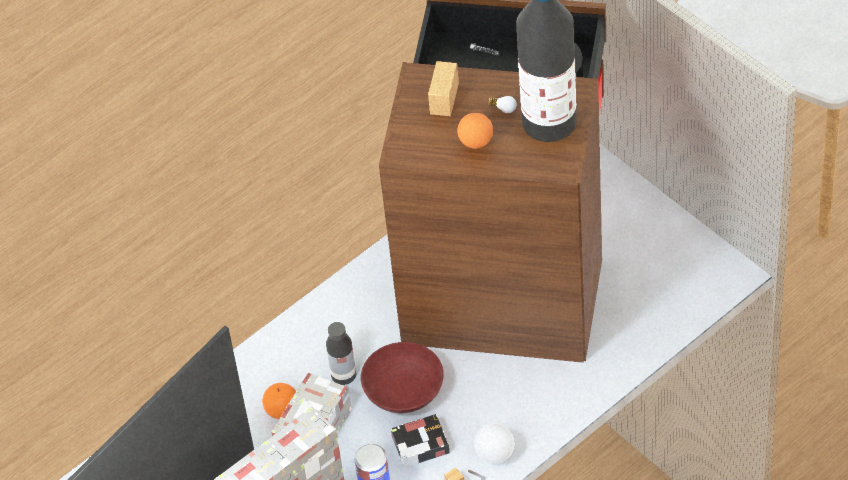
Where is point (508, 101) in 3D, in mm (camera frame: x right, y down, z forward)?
(135, -222, 4269)

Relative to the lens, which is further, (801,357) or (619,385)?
(801,357)

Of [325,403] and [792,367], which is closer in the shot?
[325,403]

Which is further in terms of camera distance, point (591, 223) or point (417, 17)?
point (417, 17)

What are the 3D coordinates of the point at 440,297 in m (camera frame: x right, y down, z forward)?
(0.028, 0.097, 4.490)

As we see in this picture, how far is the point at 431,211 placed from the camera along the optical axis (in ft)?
14.13

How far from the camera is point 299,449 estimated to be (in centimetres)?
414.6

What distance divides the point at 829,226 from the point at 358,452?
1.83m

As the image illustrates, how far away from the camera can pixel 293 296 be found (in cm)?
584.5

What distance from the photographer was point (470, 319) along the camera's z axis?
178.19 inches

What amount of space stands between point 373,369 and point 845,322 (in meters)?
1.51

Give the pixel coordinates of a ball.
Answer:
[494,443]

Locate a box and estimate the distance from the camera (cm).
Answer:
(420, 440), 446.1 cm

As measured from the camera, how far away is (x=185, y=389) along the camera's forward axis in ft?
13.44

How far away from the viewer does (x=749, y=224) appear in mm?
4609

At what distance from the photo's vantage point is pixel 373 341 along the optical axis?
4.63 meters

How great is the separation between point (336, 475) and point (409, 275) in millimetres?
392

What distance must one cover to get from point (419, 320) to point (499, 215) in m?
0.35

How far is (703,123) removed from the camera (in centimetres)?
452.7
